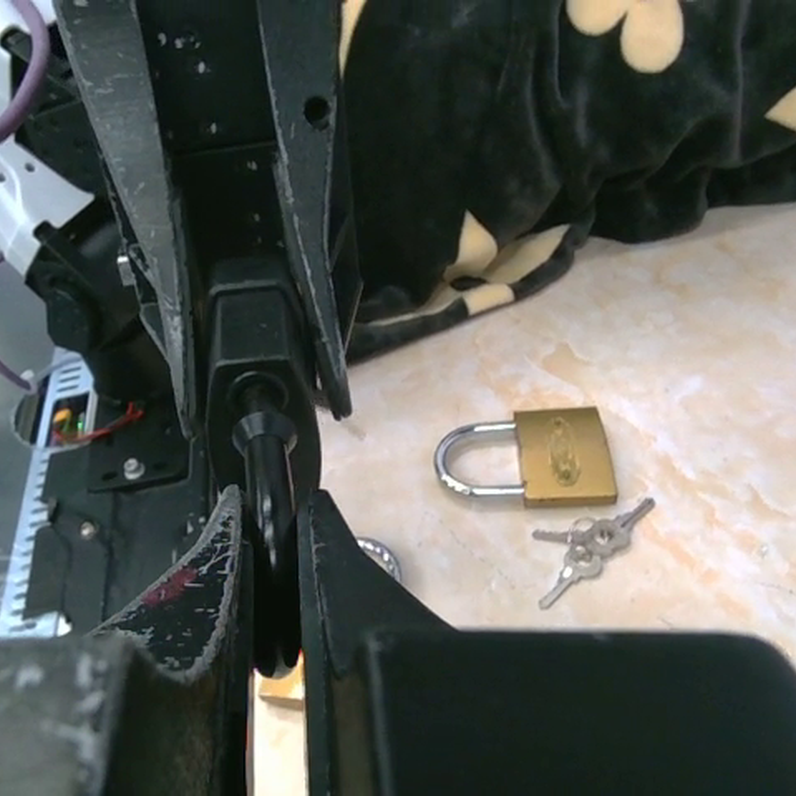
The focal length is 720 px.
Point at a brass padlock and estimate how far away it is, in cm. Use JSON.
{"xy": [559, 435], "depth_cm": 42.8}
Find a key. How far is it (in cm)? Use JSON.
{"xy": [584, 563], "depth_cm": 38.3}
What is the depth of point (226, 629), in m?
0.079
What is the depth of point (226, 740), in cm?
5.1
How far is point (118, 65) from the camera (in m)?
0.186
